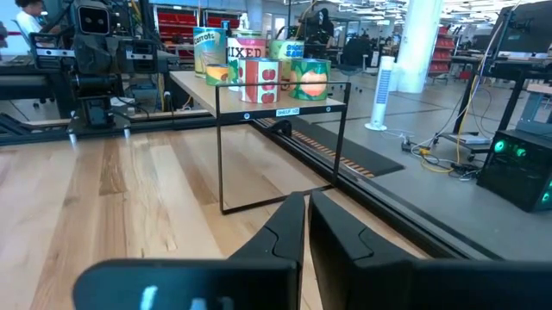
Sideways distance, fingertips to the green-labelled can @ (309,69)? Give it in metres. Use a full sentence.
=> The sideways correction needed to align the end effector with the green-labelled can @ (309,69) is 0.035 meters right.
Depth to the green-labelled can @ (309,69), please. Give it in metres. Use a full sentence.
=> The distance between the lens and the green-labelled can @ (309,69) is 0.426 meters.
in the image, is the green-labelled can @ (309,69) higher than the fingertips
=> Yes.
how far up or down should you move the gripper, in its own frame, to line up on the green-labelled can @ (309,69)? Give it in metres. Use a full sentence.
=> The TCP, moving up or down in the tool frame to center on the green-labelled can @ (309,69), needs to go 0.032 meters up.
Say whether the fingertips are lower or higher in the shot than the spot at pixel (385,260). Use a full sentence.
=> The fingertips are higher in the shot.
